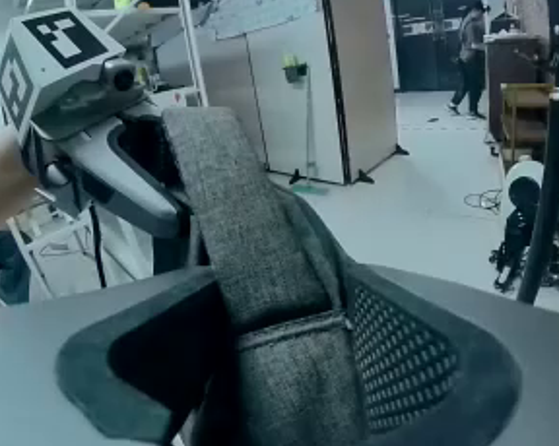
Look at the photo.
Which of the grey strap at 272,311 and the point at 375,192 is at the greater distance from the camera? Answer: The point at 375,192.
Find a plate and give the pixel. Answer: I can't spot any plate.
